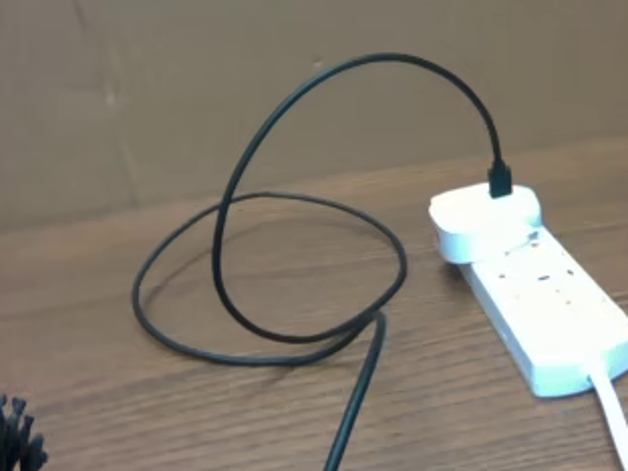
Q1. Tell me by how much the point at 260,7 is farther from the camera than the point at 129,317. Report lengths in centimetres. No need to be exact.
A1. approx. 8 centimeters

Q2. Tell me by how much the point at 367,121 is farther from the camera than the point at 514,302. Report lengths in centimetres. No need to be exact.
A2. approx. 24 centimeters

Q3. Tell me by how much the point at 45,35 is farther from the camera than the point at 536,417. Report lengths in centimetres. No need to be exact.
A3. approx. 24 centimeters

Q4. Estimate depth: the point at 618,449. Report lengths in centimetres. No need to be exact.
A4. approx. 29 centimeters

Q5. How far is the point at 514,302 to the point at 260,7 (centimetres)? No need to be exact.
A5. approx. 34 centimeters

